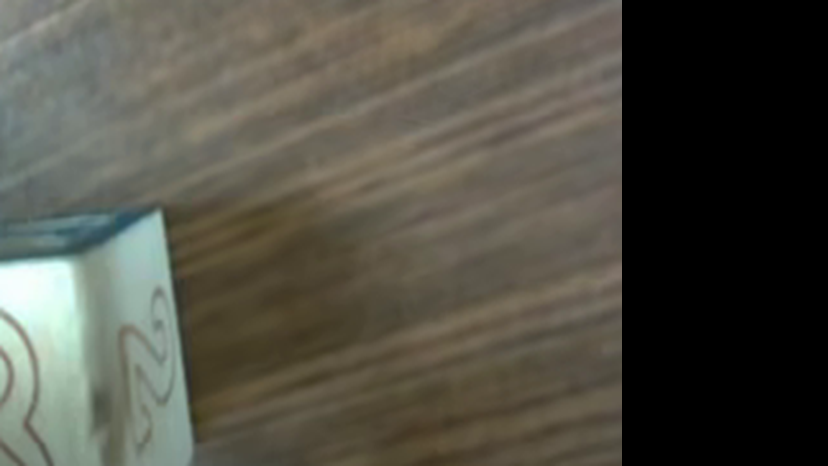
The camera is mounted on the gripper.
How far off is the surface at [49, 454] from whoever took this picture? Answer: 2.7 inches from the camera.
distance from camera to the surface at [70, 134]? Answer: Close to 3.7 inches.
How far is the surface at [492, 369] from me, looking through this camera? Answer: Roughly 3.8 inches from the viewpoint.
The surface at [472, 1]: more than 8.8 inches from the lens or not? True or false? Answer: false
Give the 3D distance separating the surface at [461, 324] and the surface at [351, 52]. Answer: Around 1.2 inches.
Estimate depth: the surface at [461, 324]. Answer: 3.8 inches, roughly.
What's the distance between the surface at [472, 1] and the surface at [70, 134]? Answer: ~1.8 inches
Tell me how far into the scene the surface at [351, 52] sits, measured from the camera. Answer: I'd say 3.6 inches.
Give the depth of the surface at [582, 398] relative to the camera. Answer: Close to 3.8 inches.
